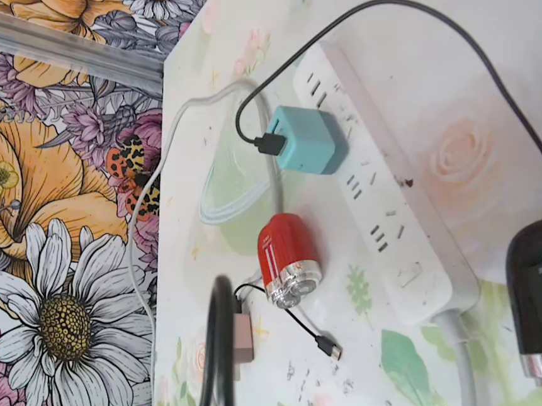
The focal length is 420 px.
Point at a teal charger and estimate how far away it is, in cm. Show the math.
Location: (313, 152)
Opposite edges: (302, 171), (311, 108)
Apparent size = sqrt((311 - 302)^2 + (171 - 108)^2) = 64 px
Physical size: about 4.3 cm
Distance from the camera = focal length * physical size / apparent size = 420 * 4.3 / 64 = 28.2 cm
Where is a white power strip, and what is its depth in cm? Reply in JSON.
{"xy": [430, 281], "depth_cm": 23.5}
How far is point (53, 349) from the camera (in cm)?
68.3
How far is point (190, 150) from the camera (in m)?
0.61
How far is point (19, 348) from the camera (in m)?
0.66
